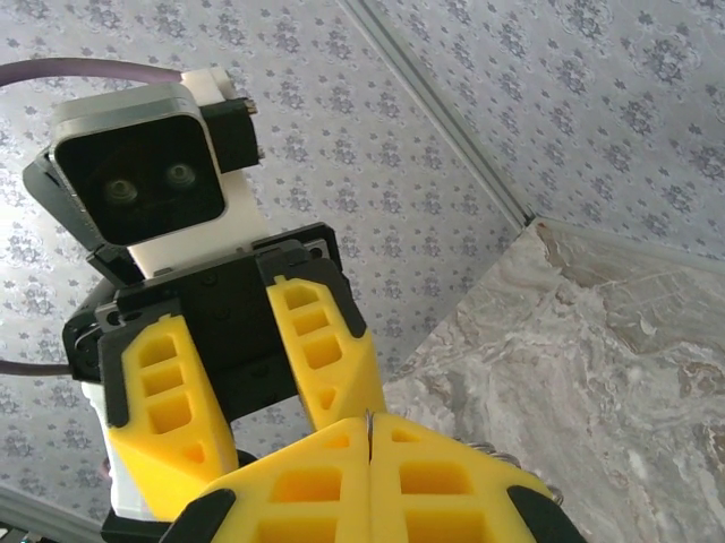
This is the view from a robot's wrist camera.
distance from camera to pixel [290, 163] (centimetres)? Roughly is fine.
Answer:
76 centimetres.
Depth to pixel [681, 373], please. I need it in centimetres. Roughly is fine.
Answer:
51 centimetres.
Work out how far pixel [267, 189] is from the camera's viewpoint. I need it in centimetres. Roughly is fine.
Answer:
76 centimetres.
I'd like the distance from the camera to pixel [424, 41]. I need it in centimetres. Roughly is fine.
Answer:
69 centimetres.
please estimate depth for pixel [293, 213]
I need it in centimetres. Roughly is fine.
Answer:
79 centimetres.
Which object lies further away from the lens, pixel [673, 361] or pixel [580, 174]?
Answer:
Pixel [580, 174].
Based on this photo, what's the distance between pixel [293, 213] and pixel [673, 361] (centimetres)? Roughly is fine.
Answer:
60 centimetres.
